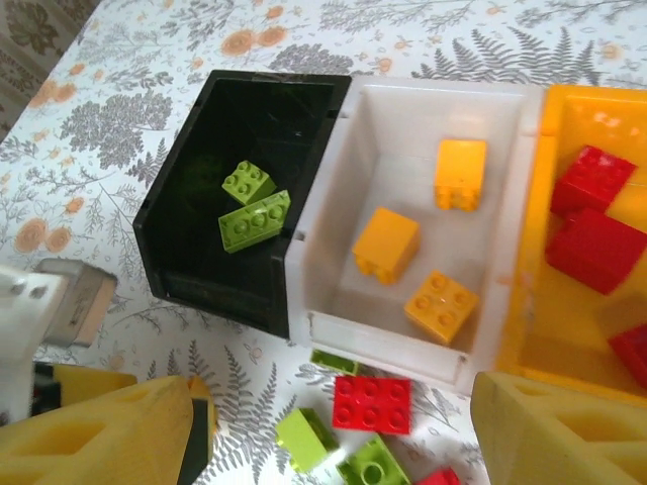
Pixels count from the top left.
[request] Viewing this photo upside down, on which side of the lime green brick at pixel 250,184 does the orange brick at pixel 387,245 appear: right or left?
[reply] left
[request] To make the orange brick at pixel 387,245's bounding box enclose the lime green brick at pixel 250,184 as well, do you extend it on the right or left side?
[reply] left
